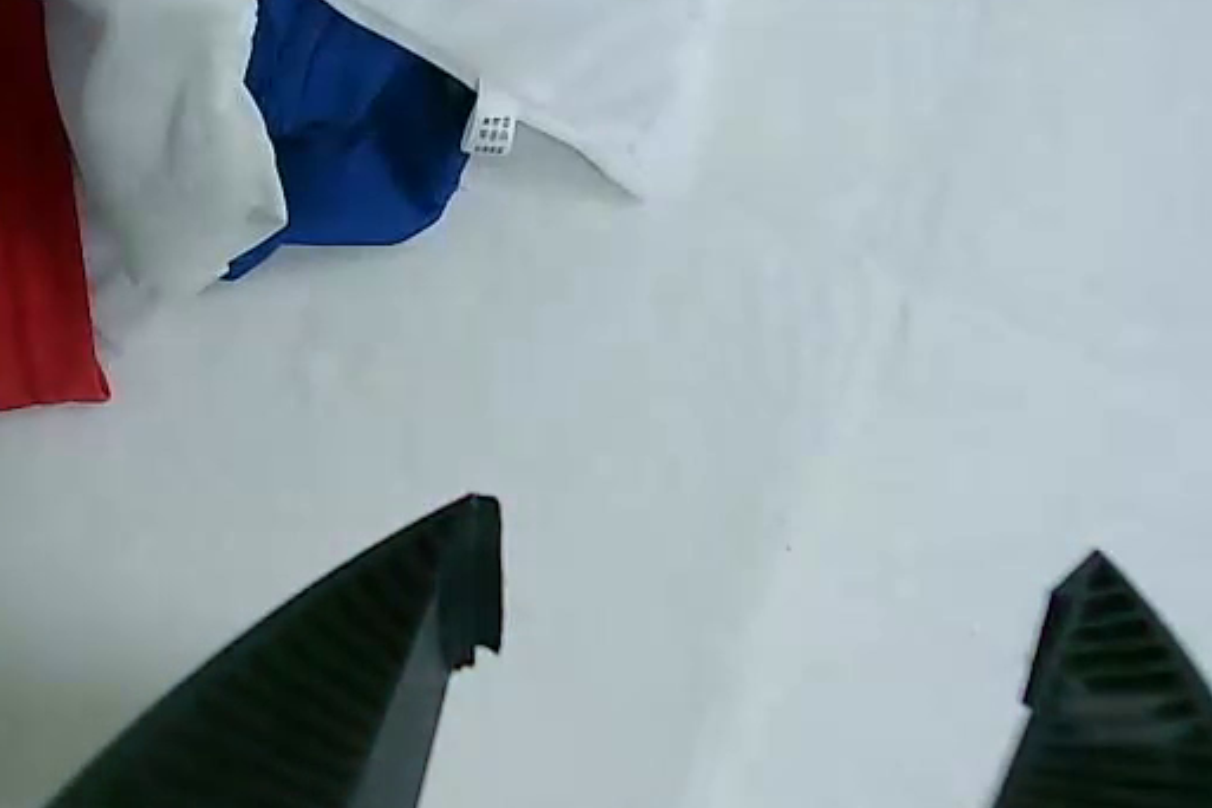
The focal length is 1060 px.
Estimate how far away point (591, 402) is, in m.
0.278
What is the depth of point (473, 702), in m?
0.274
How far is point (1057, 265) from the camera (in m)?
0.294
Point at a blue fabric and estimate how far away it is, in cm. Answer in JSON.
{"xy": [365, 119], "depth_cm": 25.9}
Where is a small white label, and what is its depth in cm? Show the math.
Location: (497, 114)
Edge pixels: (484, 153), (502, 95)
Size in the image = sqrt((502 - 484)**2 + (153 - 95)**2) = 61 px
True size ~ 1.6 cm
Distance = focal length * true size / size in the image = 1060 * 1.6 / 61 = 27.8 cm
